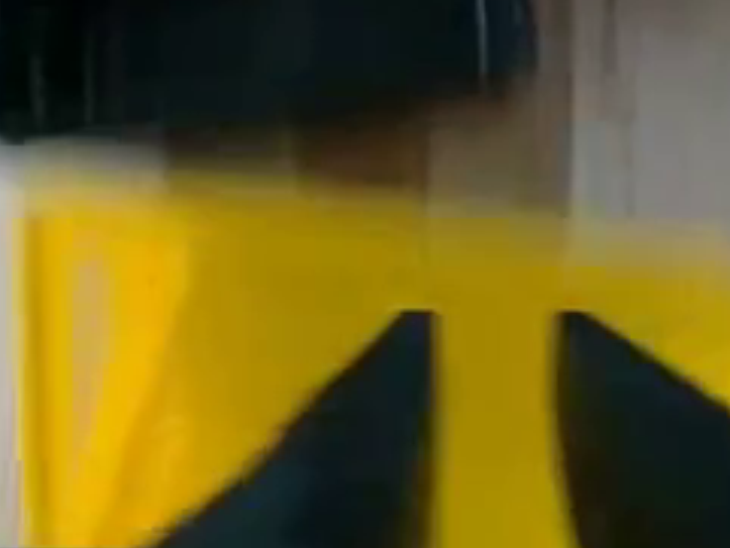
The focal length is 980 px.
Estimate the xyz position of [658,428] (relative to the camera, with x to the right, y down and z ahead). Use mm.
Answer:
(23, 12, 76)

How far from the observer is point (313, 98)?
0.948 ft

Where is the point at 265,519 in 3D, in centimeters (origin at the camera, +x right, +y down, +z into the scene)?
(-0.6, 1.5, 6.4)

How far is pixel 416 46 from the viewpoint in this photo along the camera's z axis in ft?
1.01

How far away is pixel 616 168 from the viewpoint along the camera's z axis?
0.29m

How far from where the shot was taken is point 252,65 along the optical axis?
1.049 feet

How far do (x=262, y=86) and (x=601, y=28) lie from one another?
0.11 meters

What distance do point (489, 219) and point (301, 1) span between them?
9.8 cm

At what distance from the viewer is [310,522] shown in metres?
0.06

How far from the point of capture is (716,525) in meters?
0.06

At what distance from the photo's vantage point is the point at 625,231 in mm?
284

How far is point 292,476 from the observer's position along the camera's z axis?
0.227 feet

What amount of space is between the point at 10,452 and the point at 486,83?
189 millimetres

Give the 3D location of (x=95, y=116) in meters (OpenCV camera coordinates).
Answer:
(-0.087, -0.052, 0.320)

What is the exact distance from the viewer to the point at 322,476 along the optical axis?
0.226 feet
